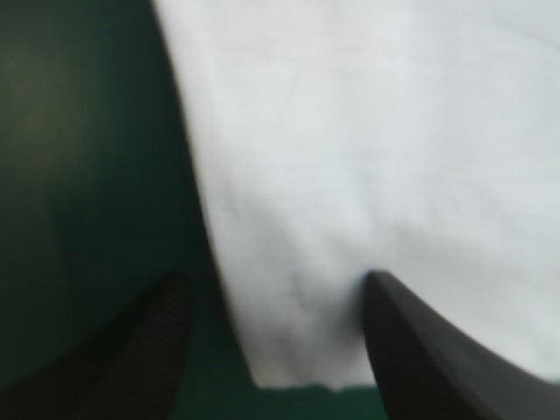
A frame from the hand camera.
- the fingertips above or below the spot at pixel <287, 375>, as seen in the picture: Above.
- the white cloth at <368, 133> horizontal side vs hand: Right.
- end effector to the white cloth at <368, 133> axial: 0.6 centimeters.
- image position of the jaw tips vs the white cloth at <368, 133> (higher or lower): Lower.
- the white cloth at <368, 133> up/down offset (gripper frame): Up 4.6 centimeters.
